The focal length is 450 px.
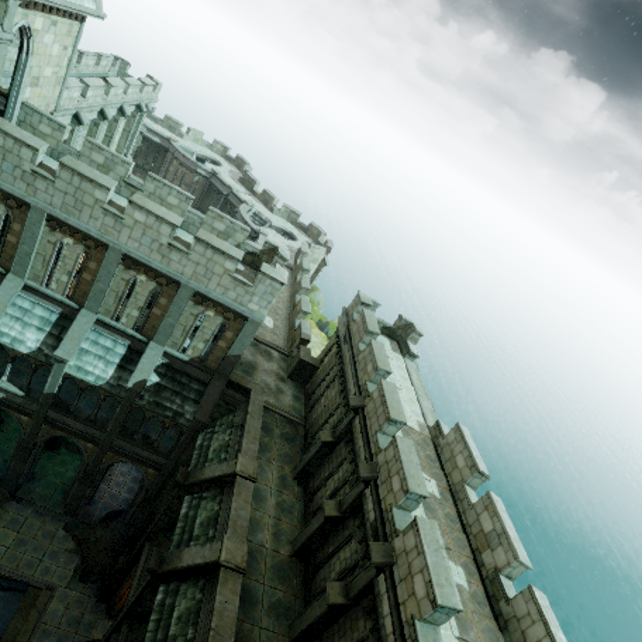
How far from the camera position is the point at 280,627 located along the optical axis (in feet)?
45.5

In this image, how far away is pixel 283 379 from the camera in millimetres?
24645

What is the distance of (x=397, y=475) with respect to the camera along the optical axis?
13.5 m

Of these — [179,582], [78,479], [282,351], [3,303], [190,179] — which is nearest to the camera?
[179,582]

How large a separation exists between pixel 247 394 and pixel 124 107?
21.3 metres

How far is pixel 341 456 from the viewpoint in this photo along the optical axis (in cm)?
1762

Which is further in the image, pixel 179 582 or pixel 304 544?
pixel 304 544

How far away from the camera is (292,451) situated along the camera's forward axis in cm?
2053

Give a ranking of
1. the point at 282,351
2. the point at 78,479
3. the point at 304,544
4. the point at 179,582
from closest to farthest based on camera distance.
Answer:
the point at 179,582, the point at 304,544, the point at 78,479, the point at 282,351

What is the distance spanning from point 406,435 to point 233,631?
8.84m

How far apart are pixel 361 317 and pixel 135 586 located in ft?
48.4

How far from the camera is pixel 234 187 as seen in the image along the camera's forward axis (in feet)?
155

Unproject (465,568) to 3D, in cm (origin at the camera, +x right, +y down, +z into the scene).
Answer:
(413, 717, 1353)

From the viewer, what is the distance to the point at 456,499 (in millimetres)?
15948

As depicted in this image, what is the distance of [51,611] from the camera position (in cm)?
1919

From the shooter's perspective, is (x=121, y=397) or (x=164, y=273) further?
(x=121, y=397)

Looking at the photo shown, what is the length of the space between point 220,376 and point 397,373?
331 inches

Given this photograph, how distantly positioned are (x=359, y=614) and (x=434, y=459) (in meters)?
6.58

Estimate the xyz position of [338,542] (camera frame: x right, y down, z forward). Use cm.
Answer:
(52, 727, 1496)

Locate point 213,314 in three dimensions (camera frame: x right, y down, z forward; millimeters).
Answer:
(-4769, -287, 19387)

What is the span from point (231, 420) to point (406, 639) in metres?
12.1

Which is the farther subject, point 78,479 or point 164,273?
point 78,479

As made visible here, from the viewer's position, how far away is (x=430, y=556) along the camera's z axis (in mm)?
11001
